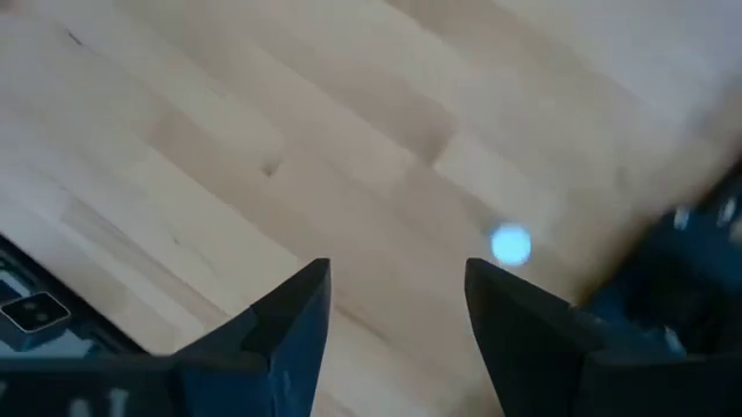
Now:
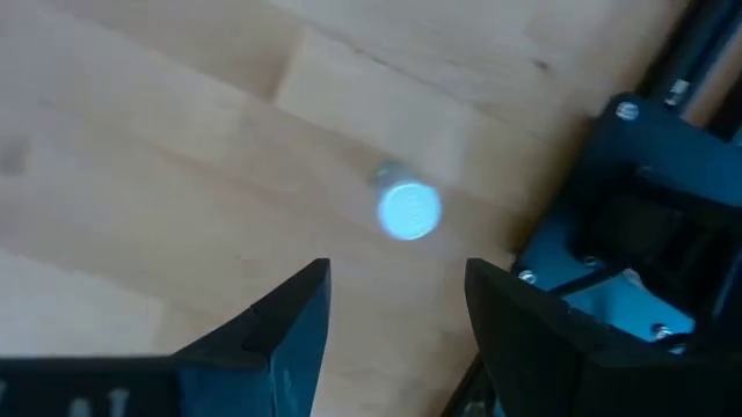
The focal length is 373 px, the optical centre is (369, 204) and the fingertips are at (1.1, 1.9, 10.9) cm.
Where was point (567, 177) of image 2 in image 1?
[628, 256]
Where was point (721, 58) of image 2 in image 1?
out of view
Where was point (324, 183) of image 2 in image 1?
[452, 226]
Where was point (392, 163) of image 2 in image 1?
[504, 221]
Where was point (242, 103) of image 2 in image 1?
[411, 164]
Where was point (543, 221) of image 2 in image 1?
[605, 285]
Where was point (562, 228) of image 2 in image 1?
[620, 293]
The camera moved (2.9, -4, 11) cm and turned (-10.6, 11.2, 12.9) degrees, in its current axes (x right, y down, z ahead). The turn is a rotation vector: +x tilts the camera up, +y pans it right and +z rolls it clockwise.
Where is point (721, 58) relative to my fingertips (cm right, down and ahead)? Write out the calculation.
In image 1: out of view, so can't triangulate
Depth by eye ~ 19.9 cm
Right of the camera ~ 19.1 cm
Down from the camera ~ -7.9 cm
From the fingertips = (right, down, depth) - fingertips = (19.1, -7.9, 19.9) - (1.1, 1.9, 10.9) = (18.0, -9.8, 9.0) cm
Between the fingers? no
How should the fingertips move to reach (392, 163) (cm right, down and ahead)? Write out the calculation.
In image 1: (504, 221)
Lens distortion: small
With the camera's turn undone = (504, 221) rotated by (10.6, -11.2, -12.9) degrees = (421, 131)
Disparity in y = 131 - 163 = -32 px
Pixels from centre = 131 - 204 = -73 px
Depth = (focal length * move down - pixels from centre * move ahead) / disparity = (373 * (-4) - (-73) * 11) / (-32) = (-1492 - (-803)) / (-32) = -689 / (-32) = 21.5 cm
Right of the camera = (x - centre x) * depth / focal length = (392 - 369) * 21.5 / 373 = 1.3 cm
Down from the camera = (y - centre y) * depth / focal length = (163 - 204) * 21.5 / 373 = -2.4 cm
From the fingertips = (right, down, depth) - fingertips = (1.3, -2.4, 21.5) - (1.1, 1.9, 10.9) = (0.2, -4.3, 10.6) cm
Between the fingers? no
